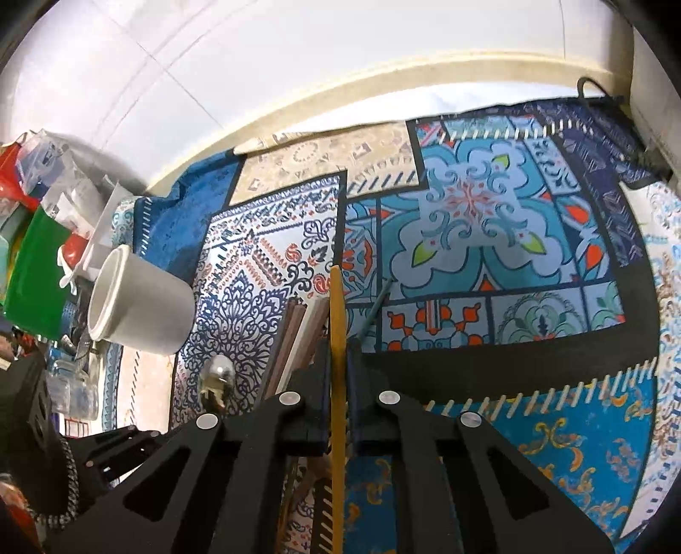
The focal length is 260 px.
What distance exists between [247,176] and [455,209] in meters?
0.240

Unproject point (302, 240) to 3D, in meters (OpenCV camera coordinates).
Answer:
(-0.024, -0.033, 0.207)

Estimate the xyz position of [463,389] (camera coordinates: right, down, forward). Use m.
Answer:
(0.070, 0.057, 0.119)

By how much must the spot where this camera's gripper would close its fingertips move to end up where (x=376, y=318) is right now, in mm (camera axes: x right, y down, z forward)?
(25, -14, 28)

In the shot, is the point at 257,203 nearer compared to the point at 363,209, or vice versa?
the point at 363,209

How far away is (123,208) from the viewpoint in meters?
0.310

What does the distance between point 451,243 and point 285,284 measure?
0.403 ft

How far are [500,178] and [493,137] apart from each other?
0.165ft

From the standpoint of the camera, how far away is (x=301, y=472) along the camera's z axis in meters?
0.137

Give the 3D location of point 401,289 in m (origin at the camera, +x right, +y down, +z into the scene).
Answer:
(0.042, 0.004, 0.157)

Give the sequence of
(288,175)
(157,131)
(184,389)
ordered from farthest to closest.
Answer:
1. (157,131)
2. (288,175)
3. (184,389)

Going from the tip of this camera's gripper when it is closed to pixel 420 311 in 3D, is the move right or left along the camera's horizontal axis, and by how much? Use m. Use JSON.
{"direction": "right", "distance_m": 0.050}

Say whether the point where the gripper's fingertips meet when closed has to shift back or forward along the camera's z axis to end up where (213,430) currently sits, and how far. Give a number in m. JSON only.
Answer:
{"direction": "back", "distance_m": 0.069}

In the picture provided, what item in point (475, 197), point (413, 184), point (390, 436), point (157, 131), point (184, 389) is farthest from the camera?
point (157, 131)

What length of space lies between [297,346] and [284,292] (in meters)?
0.045

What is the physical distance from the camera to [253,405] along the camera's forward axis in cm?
16.8

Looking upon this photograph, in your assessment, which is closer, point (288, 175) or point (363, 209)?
point (363, 209)

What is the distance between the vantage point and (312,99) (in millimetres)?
237

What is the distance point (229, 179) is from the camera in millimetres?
307

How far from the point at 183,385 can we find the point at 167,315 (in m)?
0.069

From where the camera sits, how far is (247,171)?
294 millimetres

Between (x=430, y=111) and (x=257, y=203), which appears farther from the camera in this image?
(x=257, y=203)

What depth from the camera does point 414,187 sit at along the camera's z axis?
0.181 m

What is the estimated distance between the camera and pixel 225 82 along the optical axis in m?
0.222

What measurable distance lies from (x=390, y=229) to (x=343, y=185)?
6.7 centimetres

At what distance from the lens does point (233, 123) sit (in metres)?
0.280

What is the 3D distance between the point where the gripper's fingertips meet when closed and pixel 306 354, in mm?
44
